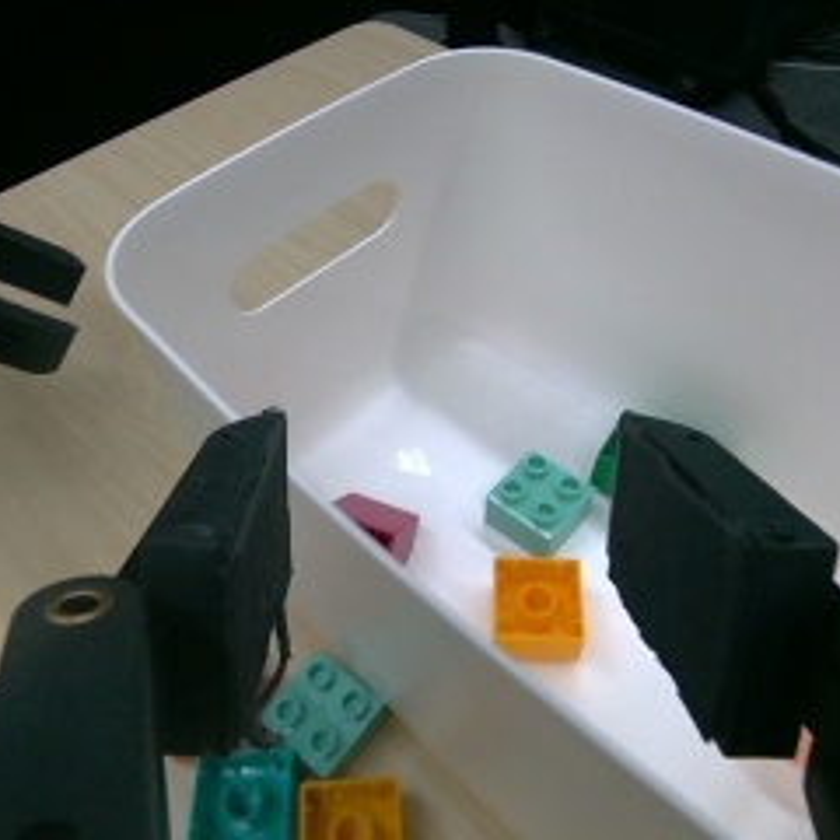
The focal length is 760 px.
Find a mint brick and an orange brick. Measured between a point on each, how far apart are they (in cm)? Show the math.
Mint brick: pixel (540, 502), depth ≈ 30.0 cm
Orange brick: pixel (540, 610), depth ≈ 27.9 cm
Offset in the image plane ≈ 3.8 cm
Depth offset = 30.0 − 27.9 = 2.1 cm
Distance = √(offset in the image plane² + depth offset²) = √(3.8² + 2.1²) = 4.3 cm
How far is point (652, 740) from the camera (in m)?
0.26
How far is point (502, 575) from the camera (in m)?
0.28
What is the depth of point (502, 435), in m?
0.35
